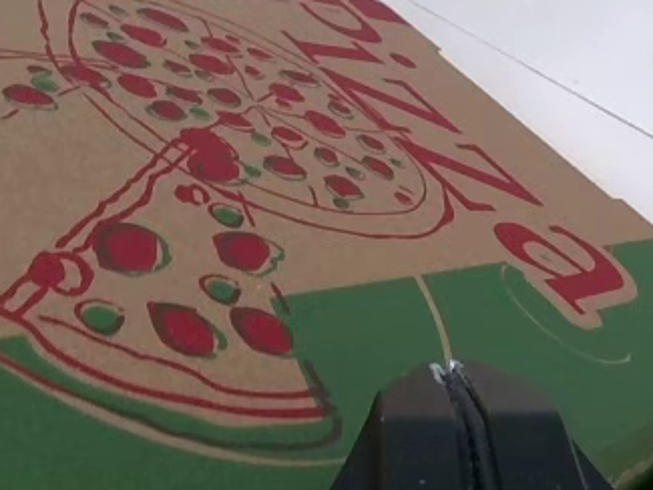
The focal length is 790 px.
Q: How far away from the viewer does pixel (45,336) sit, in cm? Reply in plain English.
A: In this image, the depth of pixel (45,336) is roughly 9.6 cm.
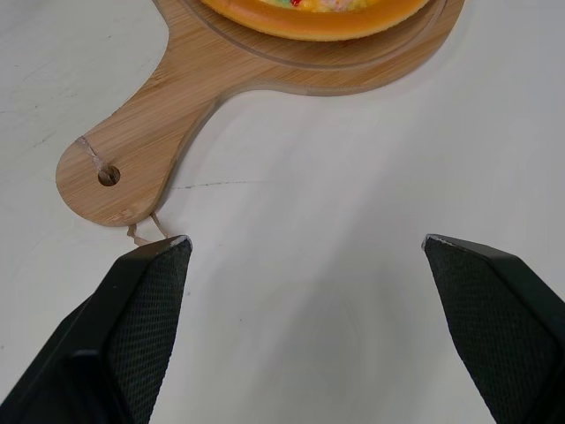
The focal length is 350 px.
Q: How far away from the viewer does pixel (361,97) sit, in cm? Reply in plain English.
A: In this image, the depth of pixel (361,97) is roughly 18.5 cm.
